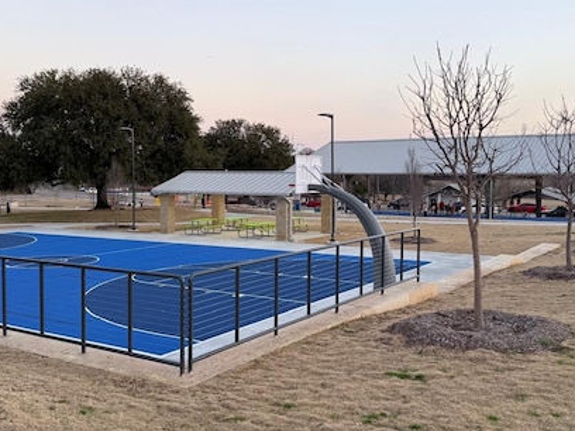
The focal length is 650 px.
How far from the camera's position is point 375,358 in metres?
8.46

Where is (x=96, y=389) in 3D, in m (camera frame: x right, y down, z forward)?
(-2.08, 1.90, 7.03)

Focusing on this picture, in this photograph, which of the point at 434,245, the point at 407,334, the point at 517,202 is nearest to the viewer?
the point at 407,334

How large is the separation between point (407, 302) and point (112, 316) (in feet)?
19.2

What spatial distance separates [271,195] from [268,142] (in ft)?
159

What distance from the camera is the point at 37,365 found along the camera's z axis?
8183mm

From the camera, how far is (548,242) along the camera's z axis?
90.1ft

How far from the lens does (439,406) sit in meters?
6.42

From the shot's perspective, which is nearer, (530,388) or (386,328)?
(530,388)

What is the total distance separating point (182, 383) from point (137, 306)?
669 cm

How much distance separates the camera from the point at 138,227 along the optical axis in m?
37.6

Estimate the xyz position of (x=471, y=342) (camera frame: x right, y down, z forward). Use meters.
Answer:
(2.42, 1.69, 8.98)

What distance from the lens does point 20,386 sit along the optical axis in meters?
6.78

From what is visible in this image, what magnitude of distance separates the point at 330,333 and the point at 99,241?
71.5 feet

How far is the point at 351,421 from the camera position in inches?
234

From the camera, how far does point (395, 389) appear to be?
276 inches

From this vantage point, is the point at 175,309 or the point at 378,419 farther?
the point at 175,309

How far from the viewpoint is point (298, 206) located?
186ft

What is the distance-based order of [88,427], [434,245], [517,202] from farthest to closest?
[517,202]
[434,245]
[88,427]

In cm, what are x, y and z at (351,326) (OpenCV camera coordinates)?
(102, 178, 1075)

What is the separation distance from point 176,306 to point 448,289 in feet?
20.1

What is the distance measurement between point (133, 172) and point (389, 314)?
102ft
